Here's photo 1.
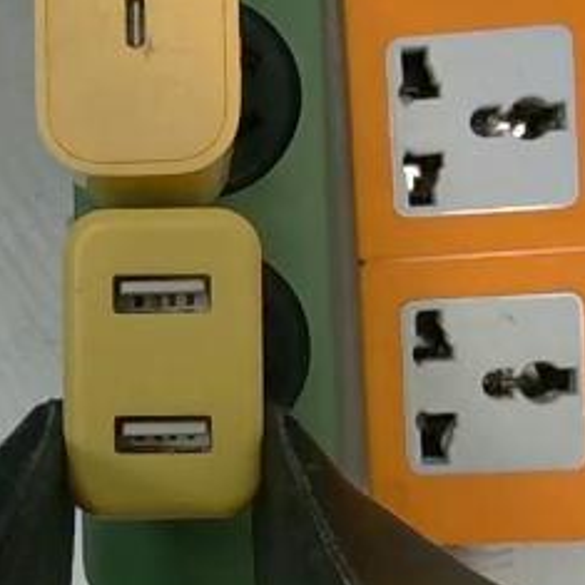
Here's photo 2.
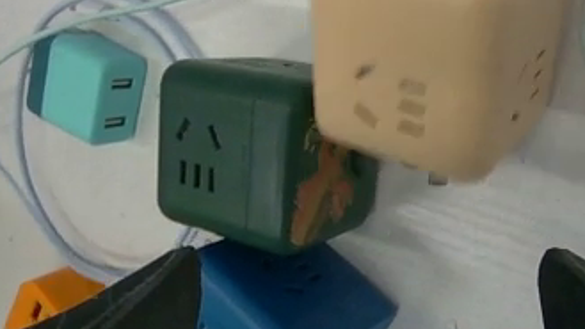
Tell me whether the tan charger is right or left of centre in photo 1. left
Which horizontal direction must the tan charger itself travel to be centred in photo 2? left
